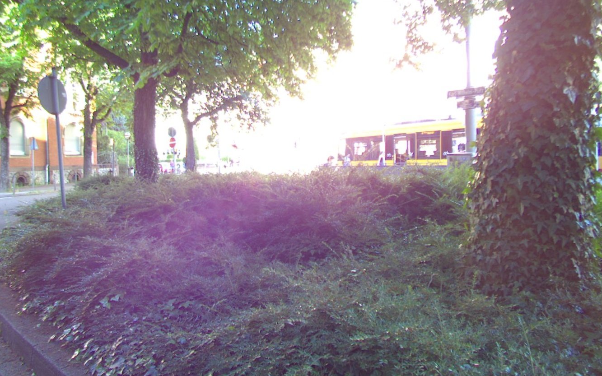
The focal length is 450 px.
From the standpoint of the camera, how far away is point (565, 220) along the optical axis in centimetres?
322

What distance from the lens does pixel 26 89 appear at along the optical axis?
82.5ft

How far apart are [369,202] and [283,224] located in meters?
1.06

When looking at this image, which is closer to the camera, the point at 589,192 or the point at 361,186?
the point at 589,192

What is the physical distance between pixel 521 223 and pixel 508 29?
1432 mm

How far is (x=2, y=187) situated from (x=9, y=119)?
12.5ft

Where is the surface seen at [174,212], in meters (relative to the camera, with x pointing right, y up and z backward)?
(-1.57, -0.30, -5.47)

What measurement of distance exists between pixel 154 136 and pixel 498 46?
11.4 metres

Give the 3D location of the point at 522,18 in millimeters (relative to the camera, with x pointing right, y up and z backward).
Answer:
(1574, 1184, -3314)

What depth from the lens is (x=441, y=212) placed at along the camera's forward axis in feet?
20.7

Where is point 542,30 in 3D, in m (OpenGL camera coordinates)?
(1.65, 1.05, -3.19)

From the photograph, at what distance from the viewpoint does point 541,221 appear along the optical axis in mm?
3284

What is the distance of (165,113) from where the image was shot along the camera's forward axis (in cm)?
2176

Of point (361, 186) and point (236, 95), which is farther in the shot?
point (236, 95)

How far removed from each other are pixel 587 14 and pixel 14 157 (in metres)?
33.1

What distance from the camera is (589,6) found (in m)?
3.13

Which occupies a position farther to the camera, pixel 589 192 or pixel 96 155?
pixel 96 155

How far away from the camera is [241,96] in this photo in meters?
20.1

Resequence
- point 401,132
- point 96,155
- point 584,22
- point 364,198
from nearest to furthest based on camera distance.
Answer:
point 584,22 < point 364,198 < point 401,132 < point 96,155

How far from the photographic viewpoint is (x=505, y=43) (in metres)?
3.33

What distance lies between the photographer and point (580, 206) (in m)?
3.21

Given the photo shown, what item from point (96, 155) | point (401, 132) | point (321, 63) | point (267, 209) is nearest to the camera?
point (267, 209)

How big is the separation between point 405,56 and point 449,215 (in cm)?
365
